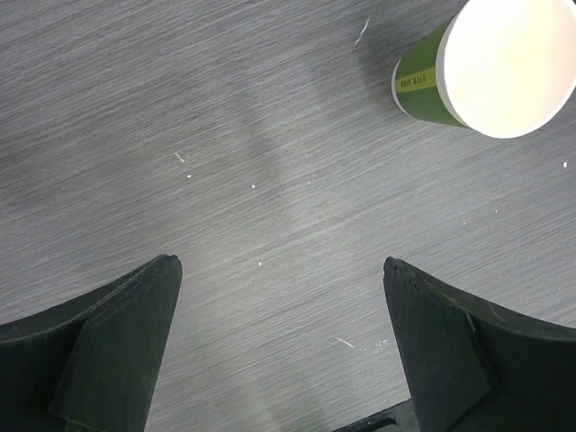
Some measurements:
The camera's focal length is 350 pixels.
Operator: Out of pixel (508, 265) and pixel (513, 29), which one is the farther away?
Robot: pixel (508, 265)
Operator: Out of pixel (104, 106) and pixel (265, 319), which one is the farther away?
Robot: pixel (265, 319)
Operator: I need the actual distance from pixel (513, 29) to pixel (198, 303), not the on-screen one. Use centimeters.
Robot: 31.4 cm
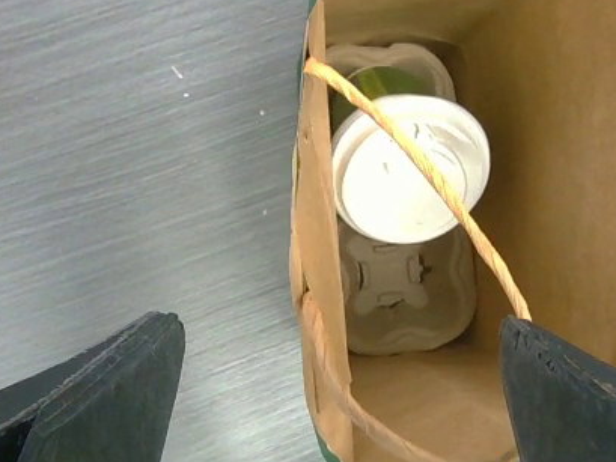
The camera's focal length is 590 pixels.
Operator: Out of pixel (573, 97) and pixel (478, 179), which one is the farther away?
Robot: pixel (478, 179)
Operator: I need the actual distance from pixel (176, 404) to pixel (573, 97), not the on-screen one. Use centimeters.
Robot: 33.6 cm
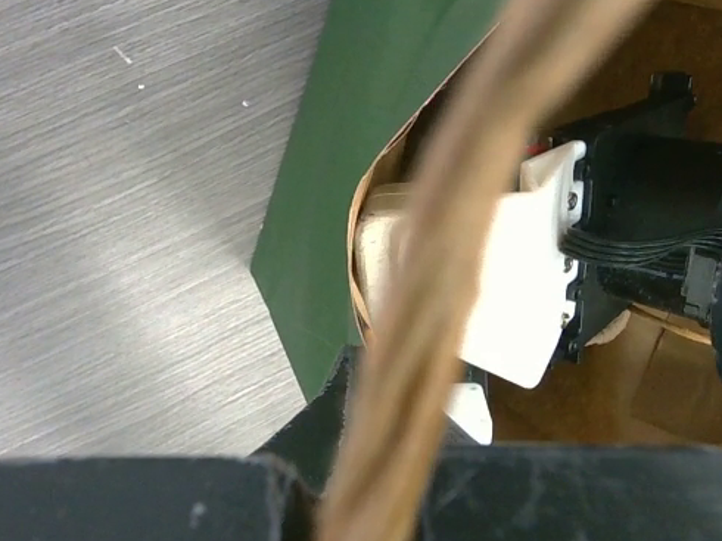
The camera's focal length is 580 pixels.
Operator: Out of pixel (520, 409) and pixel (140, 360), which one is the farther away?
Robot: pixel (140, 360)
Operator: I need the actual distance from pixel (152, 44) to pixel (140, 360), not the on-screen one. Use centimeters.
Robot: 18.7 cm
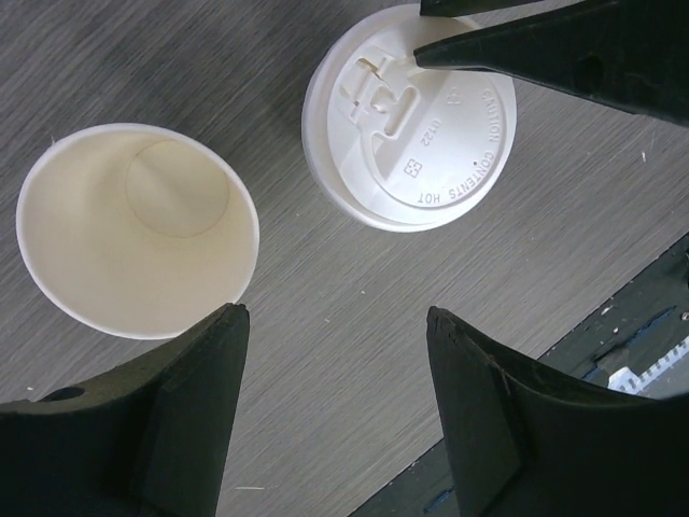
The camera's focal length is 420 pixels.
Operator: Out of pixel (270, 232) and pixel (665, 307), which one is the farther away?
Robot: pixel (665, 307)
Operator: I need the actual distance from pixel (128, 46) to pixel (408, 42), not the on-screen one. Use centimeters.
Robot: 16.9 cm
